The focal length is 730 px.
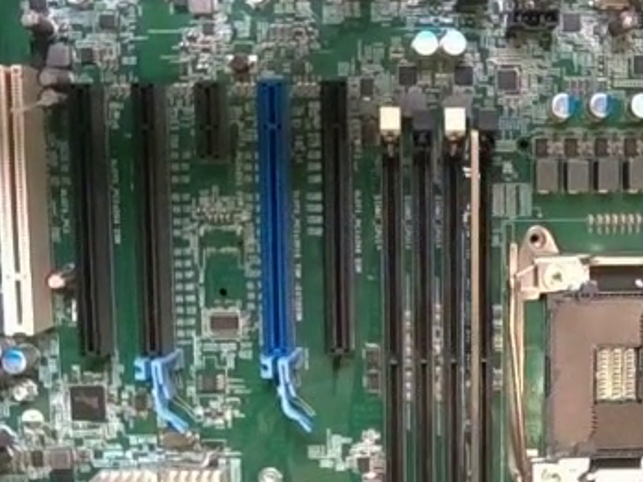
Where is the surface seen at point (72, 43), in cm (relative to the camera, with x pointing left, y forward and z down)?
(8.2, 25.5, -6.6)

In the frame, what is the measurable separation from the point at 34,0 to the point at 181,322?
11.8 centimetres

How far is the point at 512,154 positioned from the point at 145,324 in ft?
0.451

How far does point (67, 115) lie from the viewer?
253 mm

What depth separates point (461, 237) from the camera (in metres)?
0.244

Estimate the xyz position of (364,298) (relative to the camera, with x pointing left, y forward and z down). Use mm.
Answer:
(-15, 252, 20)

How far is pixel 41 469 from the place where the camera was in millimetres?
267

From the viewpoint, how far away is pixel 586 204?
9.50 inches

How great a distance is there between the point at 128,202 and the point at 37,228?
2.9 cm

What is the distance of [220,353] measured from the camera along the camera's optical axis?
25.8cm

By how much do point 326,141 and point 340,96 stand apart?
0.60 inches

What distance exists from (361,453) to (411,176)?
0.099 metres

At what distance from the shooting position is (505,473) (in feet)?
0.824

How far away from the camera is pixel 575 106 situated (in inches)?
9.14

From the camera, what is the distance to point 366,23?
0.804 feet

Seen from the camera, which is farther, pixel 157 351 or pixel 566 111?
pixel 157 351

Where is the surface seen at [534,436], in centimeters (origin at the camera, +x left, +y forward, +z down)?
(-7.5, 24.7, 6.9)

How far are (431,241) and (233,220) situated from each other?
6.8 cm

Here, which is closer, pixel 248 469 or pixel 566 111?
pixel 566 111

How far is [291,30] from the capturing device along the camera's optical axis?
24.8 cm
